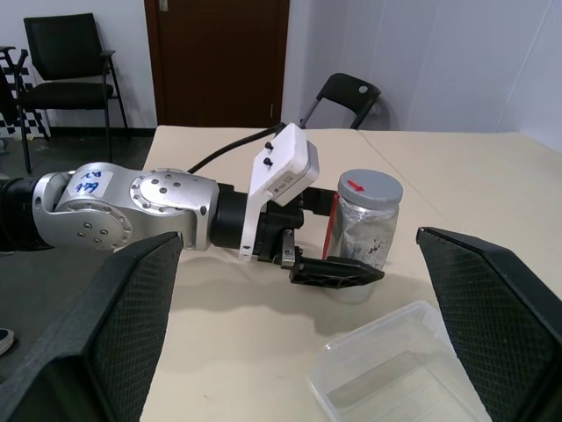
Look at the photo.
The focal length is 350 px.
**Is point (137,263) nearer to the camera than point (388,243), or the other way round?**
Point (137,263).

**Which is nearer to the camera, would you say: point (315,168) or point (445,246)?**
Point (445,246).

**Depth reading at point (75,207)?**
Approximately 23.7cm.

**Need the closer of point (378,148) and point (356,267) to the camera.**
Point (356,267).

